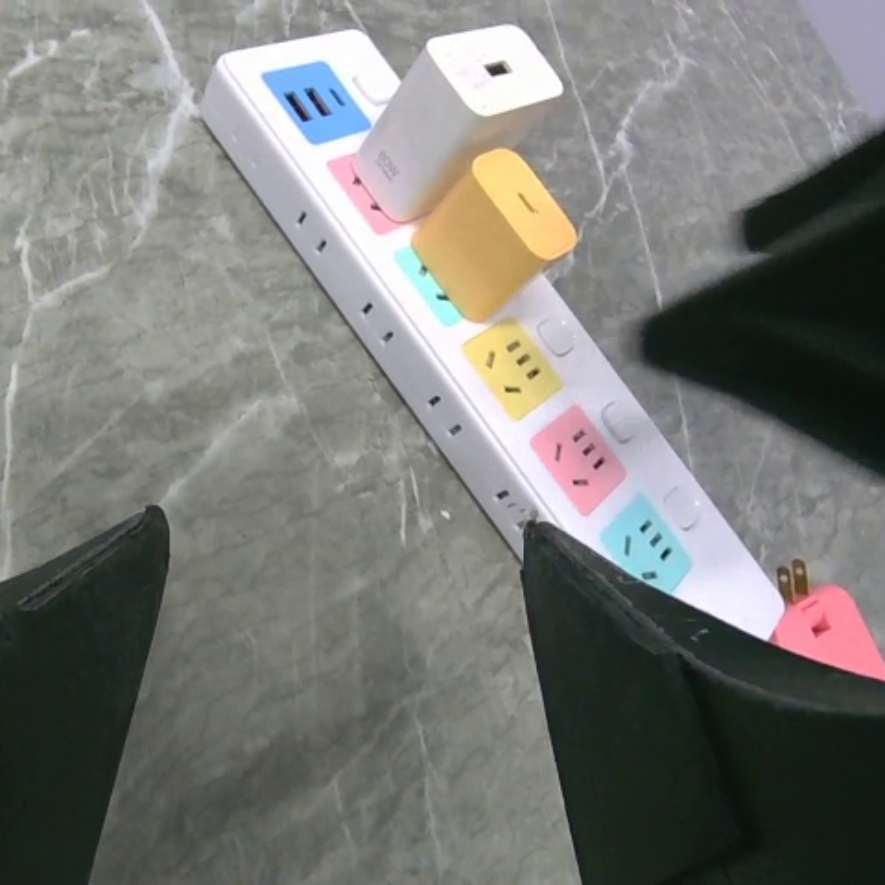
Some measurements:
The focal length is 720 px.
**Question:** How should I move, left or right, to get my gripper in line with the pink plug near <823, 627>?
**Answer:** right

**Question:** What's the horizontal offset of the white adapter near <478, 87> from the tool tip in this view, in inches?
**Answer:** right: 1.5 inches

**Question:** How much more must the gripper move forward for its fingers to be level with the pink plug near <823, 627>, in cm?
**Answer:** 6.3 centimetres

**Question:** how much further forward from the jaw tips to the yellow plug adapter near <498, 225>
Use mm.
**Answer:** 126 millimetres

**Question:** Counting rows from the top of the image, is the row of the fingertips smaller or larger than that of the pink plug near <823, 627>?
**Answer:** smaller

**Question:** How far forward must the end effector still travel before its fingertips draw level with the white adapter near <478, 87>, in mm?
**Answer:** 153 millimetres

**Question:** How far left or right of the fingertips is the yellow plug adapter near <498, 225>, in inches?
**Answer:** right: 1.8 inches

